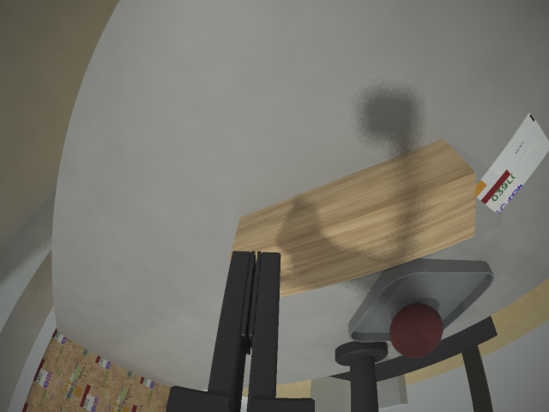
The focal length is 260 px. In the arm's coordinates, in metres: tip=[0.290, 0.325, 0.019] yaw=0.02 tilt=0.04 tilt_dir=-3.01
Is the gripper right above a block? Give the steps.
Block: at (366, 220)
Where the gripper would land: (273, 170)
Offset right in the image ≈ 0.056 m
Offset up in the image ≈ -0.002 m
Image right, in the arm's axes = (cos(yaw), sin(yaw)) = (cos(0.02), sin(0.02)) = (1.000, 0.020)
Image up, in the arm's axes = (-sin(yaw), cos(yaw)) = (-0.020, 1.000)
Move = offset right × image right + offset up × image up = 0.056 × (1.000, 0.020) + (-0.002) × (-0.020, 1.000) = (0.056, -0.001) m
Target = tip + move = (0.290, 0.325) + (0.056, -0.001) = (0.346, 0.324) m
Distance to move = √(0.056² + (-0.001)²) = 0.056 m
Lined up (within 0.02 m)? 0.056 ≥ 0.02, so no
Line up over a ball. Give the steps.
Ball: at (416, 330)
Where the gripper would land: (273, 170)
Offset right in the image ≈ 0.155 m
Offset up in the image ≈ -0.151 m
Image right, in the arm's axes = (cos(yaw), sin(yaw)) = (cos(0.02), sin(0.02)) = (1.000, 0.020)
Image up, in the arm's axes = (-sin(yaw), cos(yaw)) = (-0.020, 1.000)
Move = offset right × image right + offset up × image up = 0.155 × (1.000, 0.020) + (-0.151) × (-0.020, 1.000) = (0.158, -0.148) m
Target = tip + move = (0.290, 0.325) + (0.158, -0.148) = (0.448, 0.177) m
Distance to move = √(0.158² + (-0.148)²) = 0.216 m
Lined up before moving (within 0.02 m)? 0.216 ≥ 0.02, so no
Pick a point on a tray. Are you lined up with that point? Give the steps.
Tray: at (419, 290)
Where the gripper would land: (273, 170)
Offset right in the image ≈ 0.166 m
Offset up in the image ≈ -0.140 m
Image right, in the arm's axes = (cos(yaw), sin(yaw)) = (cos(0.02), sin(0.02)) = (1.000, 0.020)
Image up, in the arm's axes = (-sin(yaw), cos(yaw)) = (-0.020, 1.000)
Move = offset right × image right + offset up × image up = 0.166 × (1.000, 0.020) + (-0.140) × (-0.020, 1.000) = (0.169, -0.137) m
Target = tip + move = (0.290, 0.325) + (0.169, -0.137) = (0.459, 0.188) m
Distance to move = √(0.169² + (-0.137)²) = 0.218 m
Lined up (within 0.02 m)? 0.218 ≥ 0.02, so no
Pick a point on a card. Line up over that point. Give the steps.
Card: at (513, 165)
Where the gripper would land: (273, 170)
Offset right in the image ≈ 0.198 m
Offset up in the image ≈ 0.026 m
Image right, in the arm's axes = (cos(yaw), sin(yaw)) = (cos(0.02), sin(0.02)) = (1.000, 0.020)
Image up, in the arm's axes = (-sin(yaw), cos(yaw)) = (-0.020, 1.000)
Move = offset right × image right + offset up × image up = 0.198 × (1.000, 0.020) + 0.026 × (-0.020, 1.000) = (0.197, 0.030) m
Target = tip + move = (0.290, 0.325) + (0.197, 0.030) = (0.487, 0.355) m
Distance to move = √(0.197² + 0.030²) = 0.199 m
Lined up before moving (within 0.02 m)? 0.199 ≥ 0.02, so no
